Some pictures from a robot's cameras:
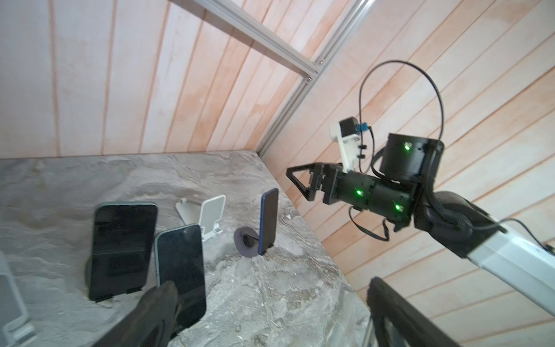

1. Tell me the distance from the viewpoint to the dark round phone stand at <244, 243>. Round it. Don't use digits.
fifty-two centimetres
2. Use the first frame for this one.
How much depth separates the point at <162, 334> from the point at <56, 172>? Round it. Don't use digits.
twenty-nine centimetres
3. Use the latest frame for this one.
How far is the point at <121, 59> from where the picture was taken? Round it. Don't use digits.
thirty-six centimetres
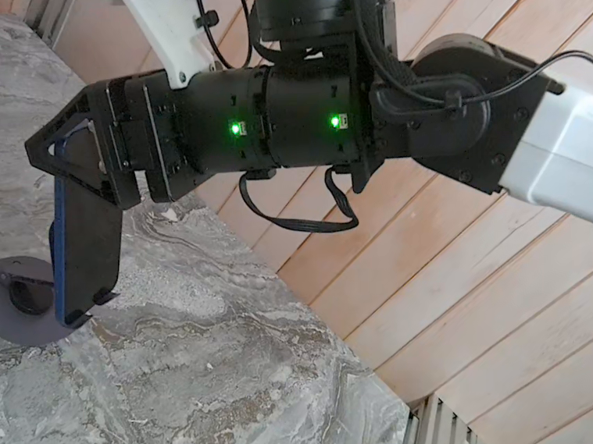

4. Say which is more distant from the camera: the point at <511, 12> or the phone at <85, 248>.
the point at <511, 12>
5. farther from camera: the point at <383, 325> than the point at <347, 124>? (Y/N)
Y
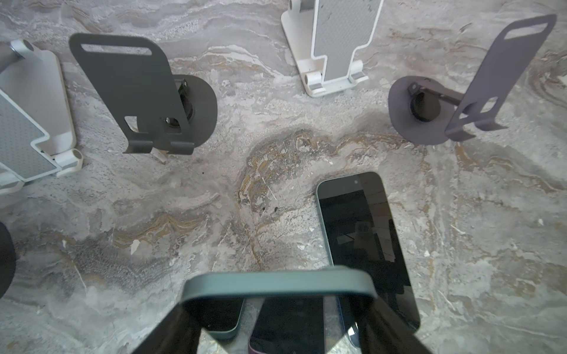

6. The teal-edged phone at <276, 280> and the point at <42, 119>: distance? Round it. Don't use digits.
twenty-eight centimetres
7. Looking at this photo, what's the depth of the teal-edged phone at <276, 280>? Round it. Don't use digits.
seven centimetres
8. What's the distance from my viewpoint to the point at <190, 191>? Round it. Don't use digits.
twenty centimetres
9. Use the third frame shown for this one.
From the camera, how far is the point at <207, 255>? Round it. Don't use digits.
nineteen centimetres
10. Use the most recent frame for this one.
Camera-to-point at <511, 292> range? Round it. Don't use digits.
twenty centimetres
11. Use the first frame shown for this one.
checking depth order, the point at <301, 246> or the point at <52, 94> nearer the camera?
the point at <52, 94>
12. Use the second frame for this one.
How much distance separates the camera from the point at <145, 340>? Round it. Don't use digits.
forty-nine centimetres
